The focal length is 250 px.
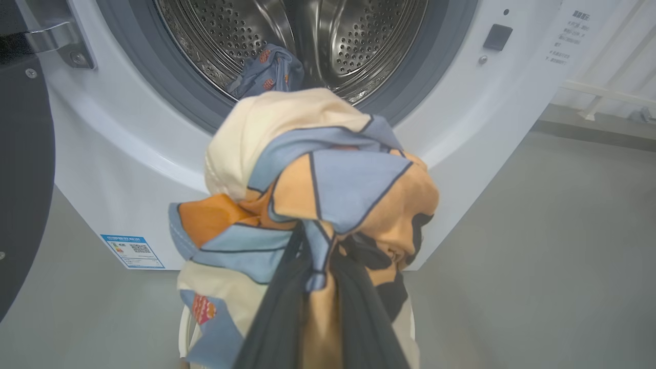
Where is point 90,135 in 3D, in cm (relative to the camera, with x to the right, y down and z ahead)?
(-24.7, -4.7, 24.8)

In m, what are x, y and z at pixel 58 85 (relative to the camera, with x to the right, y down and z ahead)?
(-0.252, -0.088, 0.216)

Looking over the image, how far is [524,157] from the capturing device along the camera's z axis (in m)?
0.958

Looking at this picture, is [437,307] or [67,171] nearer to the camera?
[67,171]

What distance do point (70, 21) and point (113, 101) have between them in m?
0.075

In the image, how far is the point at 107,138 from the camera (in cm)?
25.3

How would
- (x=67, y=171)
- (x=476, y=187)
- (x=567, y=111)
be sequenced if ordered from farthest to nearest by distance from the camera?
(x=567, y=111), (x=476, y=187), (x=67, y=171)

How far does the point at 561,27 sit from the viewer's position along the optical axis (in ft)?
0.700

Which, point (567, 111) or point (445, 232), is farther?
point (567, 111)

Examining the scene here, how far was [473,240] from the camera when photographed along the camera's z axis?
621 millimetres

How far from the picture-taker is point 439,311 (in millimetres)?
478

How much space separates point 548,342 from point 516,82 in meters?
0.513

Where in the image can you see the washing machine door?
[23, 168]

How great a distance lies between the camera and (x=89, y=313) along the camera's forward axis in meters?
0.395

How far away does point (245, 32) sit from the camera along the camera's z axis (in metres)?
0.499

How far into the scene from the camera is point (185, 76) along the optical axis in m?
0.262

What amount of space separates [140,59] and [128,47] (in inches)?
0.51

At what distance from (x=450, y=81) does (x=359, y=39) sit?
1.074 ft
